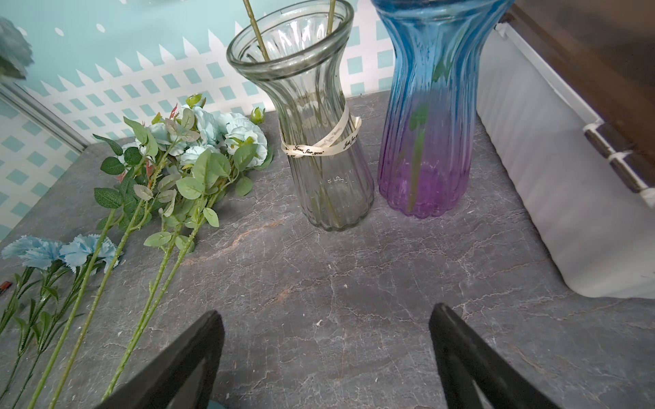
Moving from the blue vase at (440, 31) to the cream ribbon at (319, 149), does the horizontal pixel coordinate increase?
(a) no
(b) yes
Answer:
(a) no
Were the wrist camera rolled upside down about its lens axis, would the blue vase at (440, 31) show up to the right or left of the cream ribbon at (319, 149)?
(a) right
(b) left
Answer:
(b) left
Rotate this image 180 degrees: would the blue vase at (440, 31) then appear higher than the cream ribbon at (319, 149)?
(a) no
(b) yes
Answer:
(a) no
